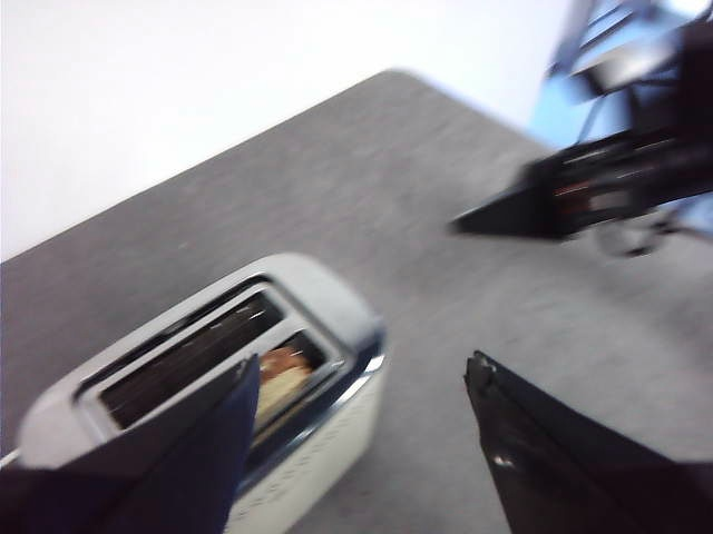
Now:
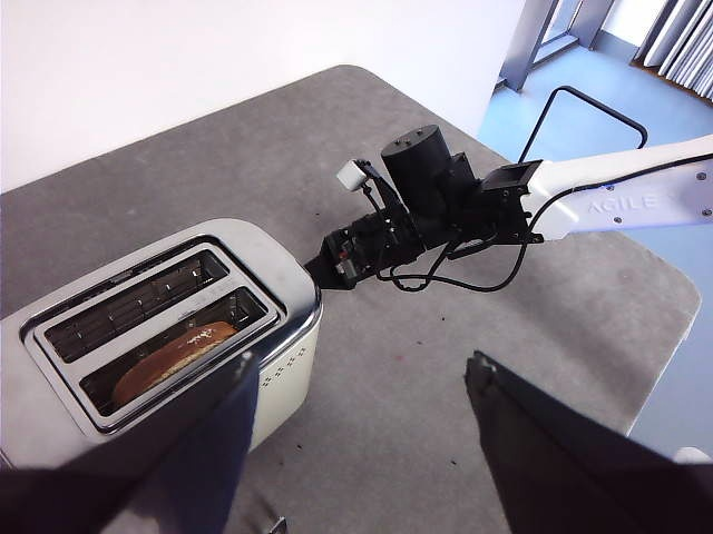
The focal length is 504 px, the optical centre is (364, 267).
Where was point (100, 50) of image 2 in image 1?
[144, 82]
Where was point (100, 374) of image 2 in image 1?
hidden
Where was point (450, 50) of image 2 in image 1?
[499, 43]
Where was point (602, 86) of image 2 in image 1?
hidden
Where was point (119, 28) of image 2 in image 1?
[162, 58]
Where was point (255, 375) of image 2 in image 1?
on the gripper
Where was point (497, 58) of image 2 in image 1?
[549, 45]
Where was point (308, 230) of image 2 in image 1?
[361, 251]
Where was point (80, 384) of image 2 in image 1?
hidden
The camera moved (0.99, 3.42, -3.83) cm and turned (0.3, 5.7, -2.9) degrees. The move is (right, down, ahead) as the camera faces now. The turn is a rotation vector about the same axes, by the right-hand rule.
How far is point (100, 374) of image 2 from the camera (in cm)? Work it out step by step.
Match in image 1: hidden, so can't triangulate
Depth by eye ≈ 36.8 cm
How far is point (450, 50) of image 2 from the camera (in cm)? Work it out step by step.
Match in image 1: (499, 43)
Lens distortion: small
Corrected for the turn = (499, 43) rotated by (-0.3, -5.7, 2.9) degrees = (457, 57)
Disparity in x = 457 - 450 = 7 px, too small to triangulate
Depth by eye ≈ 140.2 cm
